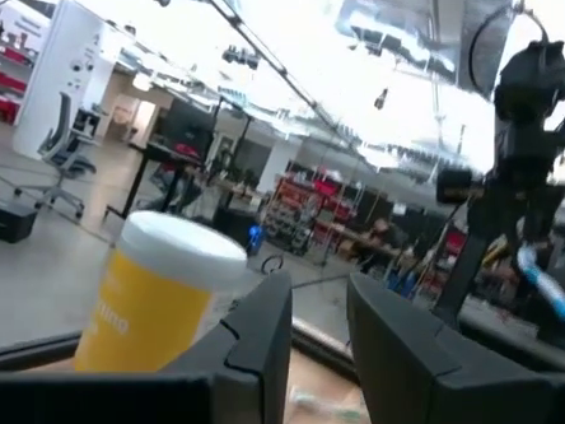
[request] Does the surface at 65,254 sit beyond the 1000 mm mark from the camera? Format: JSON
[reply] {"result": true}
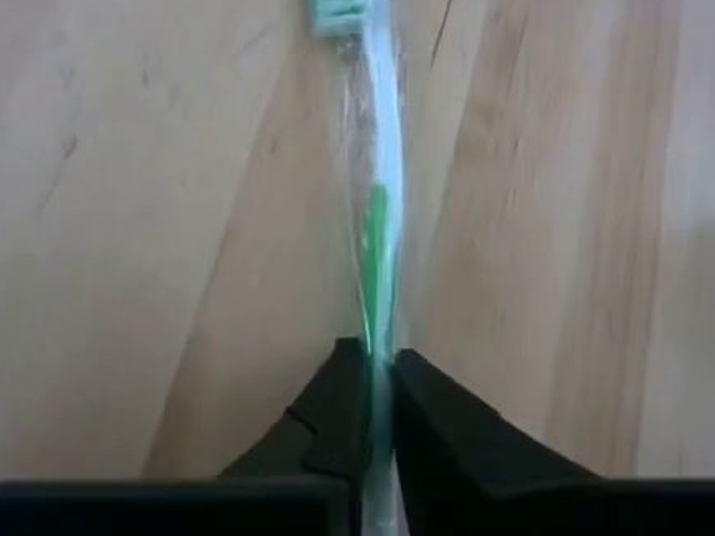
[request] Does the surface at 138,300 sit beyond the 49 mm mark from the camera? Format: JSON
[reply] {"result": true}
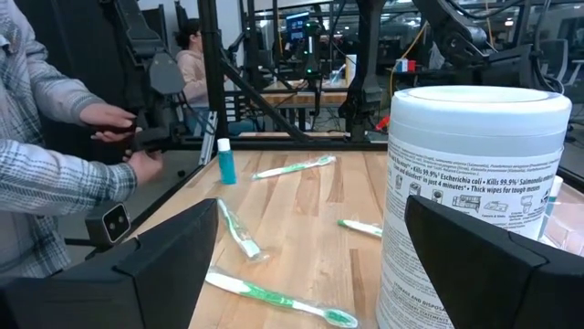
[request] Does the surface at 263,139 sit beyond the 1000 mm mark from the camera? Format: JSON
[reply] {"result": false}
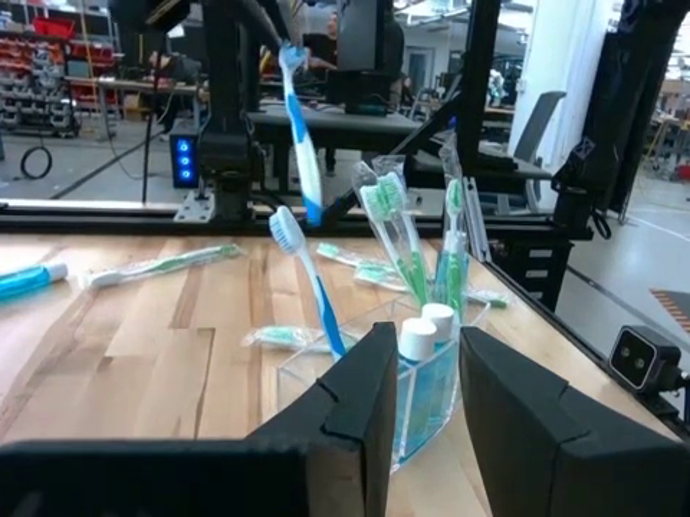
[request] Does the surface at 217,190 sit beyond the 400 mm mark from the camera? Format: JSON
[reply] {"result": true}
